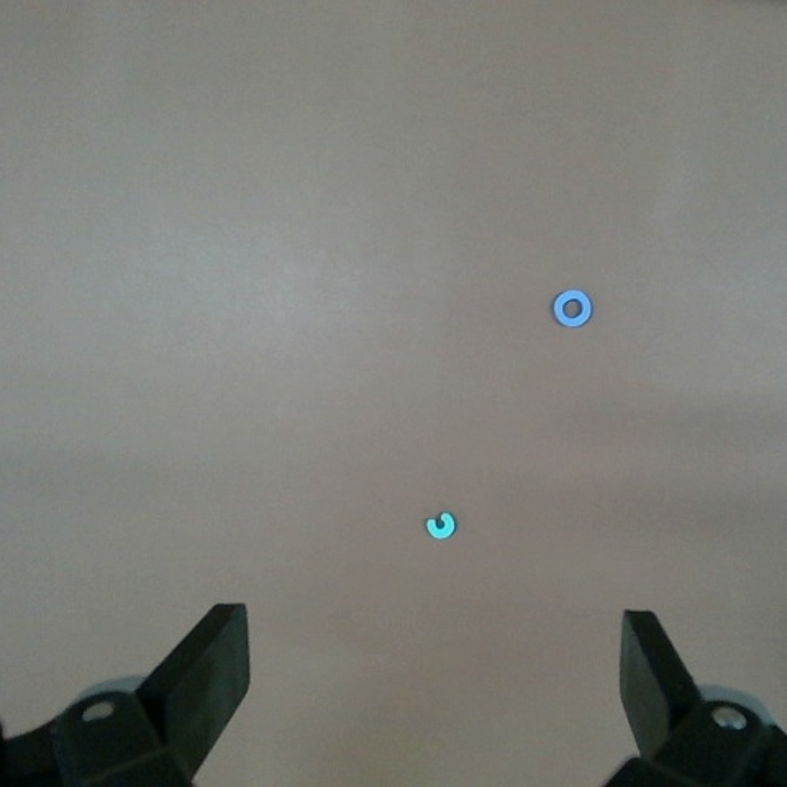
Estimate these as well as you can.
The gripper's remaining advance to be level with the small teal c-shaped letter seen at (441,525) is 43.0 centimetres.
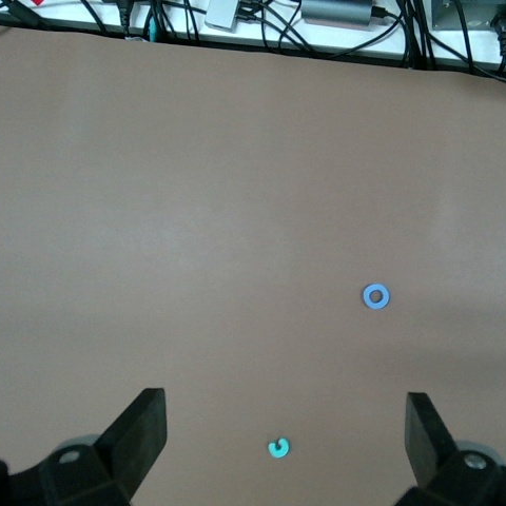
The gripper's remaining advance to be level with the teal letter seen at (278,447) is 35.2 centimetres.
